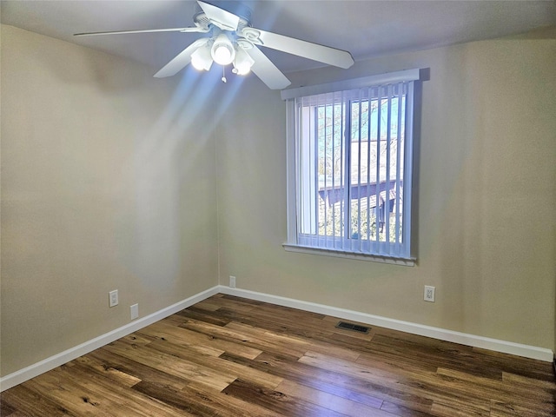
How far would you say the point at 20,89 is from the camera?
2.15 m

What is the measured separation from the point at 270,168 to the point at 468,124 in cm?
169

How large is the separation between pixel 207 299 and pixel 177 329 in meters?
0.70

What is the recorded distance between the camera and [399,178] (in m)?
2.72

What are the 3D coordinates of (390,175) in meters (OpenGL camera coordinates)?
(0.88, 0.26, -2.76)

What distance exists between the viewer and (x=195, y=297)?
3.51 meters

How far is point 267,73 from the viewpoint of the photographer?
2174mm

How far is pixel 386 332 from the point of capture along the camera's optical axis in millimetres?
2854

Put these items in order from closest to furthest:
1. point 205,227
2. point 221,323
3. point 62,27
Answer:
point 62,27 < point 221,323 < point 205,227

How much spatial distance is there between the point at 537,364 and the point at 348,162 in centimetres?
191

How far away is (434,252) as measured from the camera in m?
2.71

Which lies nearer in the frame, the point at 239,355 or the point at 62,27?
the point at 62,27

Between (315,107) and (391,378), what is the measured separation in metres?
2.15

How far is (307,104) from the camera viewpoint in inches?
121

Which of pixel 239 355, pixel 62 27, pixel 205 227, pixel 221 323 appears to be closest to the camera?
pixel 62 27

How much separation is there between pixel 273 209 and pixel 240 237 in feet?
1.64

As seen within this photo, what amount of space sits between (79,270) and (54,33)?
1.57 m

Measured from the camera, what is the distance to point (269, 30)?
2219 millimetres

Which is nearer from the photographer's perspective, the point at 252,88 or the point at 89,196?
the point at 89,196

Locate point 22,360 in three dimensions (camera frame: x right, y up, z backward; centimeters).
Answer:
(-160, -95, -220)

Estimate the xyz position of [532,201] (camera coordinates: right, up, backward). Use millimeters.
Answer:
(1709, 49, -2357)

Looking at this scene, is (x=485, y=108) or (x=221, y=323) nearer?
(x=485, y=108)

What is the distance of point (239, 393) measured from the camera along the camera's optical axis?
6.84ft
